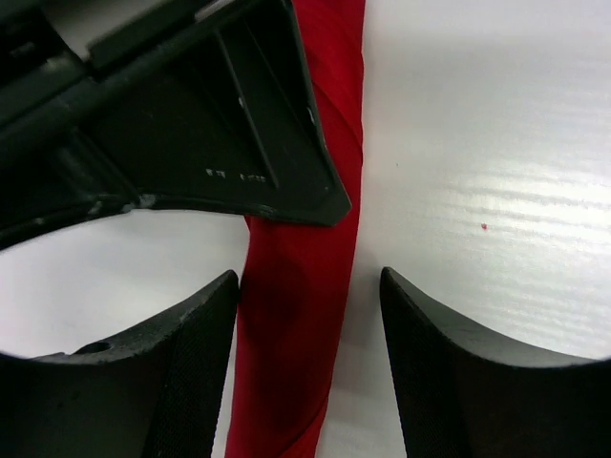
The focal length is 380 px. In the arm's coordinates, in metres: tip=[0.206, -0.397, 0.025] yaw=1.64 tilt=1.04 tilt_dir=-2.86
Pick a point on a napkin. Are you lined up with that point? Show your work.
Napkin: pixel (303, 305)
Going straight down, the gripper lands at: (306, 277)
Offset right in the picture ~ 0.002 m
Offset up in the picture ~ -0.010 m
Picture right, in the arm's axes = (cos(yaw), sin(yaw)) = (cos(1.64), sin(1.64)) = (-0.069, 0.998)
Picture up, in the arm's axes = (-sin(yaw), cos(yaw)) = (-0.998, -0.069)
Move = offset right * picture right + offset up * picture up = 0.002 * (-0.069, 0.998) + (-0.010) * (-0.998, -0.069) = (0.010, 0.003) m
New position = tip + move = (0.206, -0.397) + (0.010, 0.003) = (0.216, -0.394) m
Length of the move = sqrt(0.010**2 + 0.003**2) = 0.010 m
Lined up (within 0.02 m)? 0.010 < 0.02, so yes
